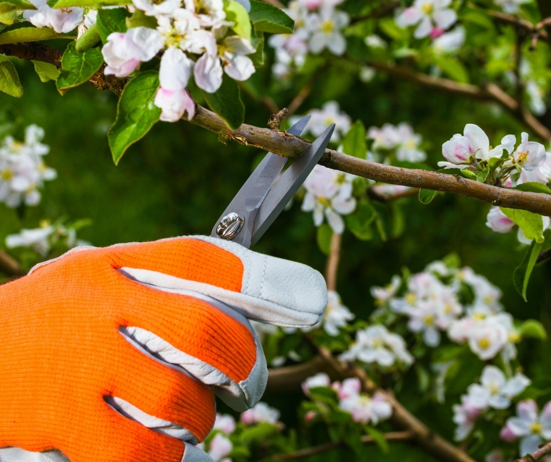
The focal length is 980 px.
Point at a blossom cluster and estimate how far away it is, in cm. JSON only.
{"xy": [451, 311], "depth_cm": 66.8}
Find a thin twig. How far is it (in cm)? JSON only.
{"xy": [336, 445], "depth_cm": 63.1}
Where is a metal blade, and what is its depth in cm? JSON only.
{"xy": [258, 185], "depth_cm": 40.7}
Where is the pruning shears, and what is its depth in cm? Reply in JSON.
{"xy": [268, 190], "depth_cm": 40.0}
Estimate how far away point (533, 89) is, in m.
0.88
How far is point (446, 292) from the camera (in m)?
0.67
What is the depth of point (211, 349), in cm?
35.7
